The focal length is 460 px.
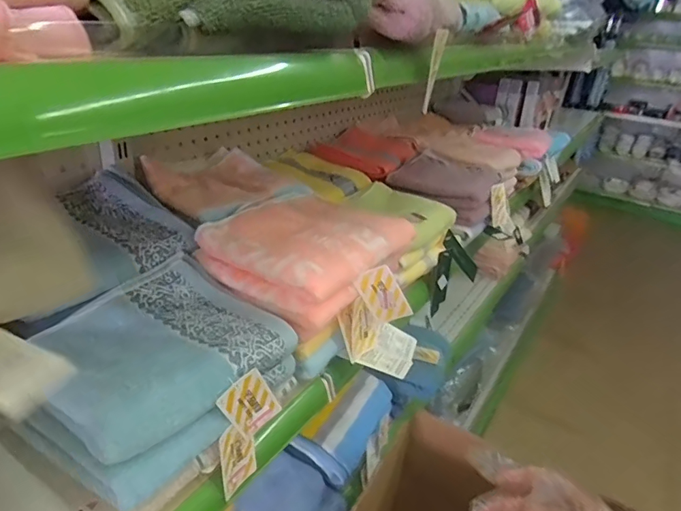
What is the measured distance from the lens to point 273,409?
39.3 centimetres

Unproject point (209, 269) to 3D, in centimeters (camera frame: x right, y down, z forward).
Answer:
(-13.9, 1.5, 47.8)

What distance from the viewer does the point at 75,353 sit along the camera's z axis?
0.35 meters

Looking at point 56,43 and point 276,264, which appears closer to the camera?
point 56,43

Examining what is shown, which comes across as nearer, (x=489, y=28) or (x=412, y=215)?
(x=489, y=28)

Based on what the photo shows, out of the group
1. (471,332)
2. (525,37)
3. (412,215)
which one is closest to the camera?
(412,215)

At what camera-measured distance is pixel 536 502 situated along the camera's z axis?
1.085ft

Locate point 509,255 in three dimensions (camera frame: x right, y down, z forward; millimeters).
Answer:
(515, -1, 1451)

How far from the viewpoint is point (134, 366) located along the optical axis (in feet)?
1.09

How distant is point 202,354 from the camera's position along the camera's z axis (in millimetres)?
357

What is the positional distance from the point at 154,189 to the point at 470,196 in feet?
1.61

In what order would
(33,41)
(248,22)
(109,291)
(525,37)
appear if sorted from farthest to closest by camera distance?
(525,37)
(109,291)
(248,22)
(33,41)

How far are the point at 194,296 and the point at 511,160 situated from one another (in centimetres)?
87.1

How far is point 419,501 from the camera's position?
760 millimetres

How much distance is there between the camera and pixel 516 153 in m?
1.10

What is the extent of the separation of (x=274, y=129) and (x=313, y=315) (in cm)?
54.4

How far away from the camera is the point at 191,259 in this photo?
477 mm

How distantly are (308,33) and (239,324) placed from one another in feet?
0.81

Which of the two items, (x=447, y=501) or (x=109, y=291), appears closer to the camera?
(x=109, y=291)

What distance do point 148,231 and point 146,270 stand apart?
5.1cm

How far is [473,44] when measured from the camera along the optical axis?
609 mm

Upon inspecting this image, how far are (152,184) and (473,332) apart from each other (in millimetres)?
1260

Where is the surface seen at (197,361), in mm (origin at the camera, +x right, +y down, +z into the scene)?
(-111, 82, 349)
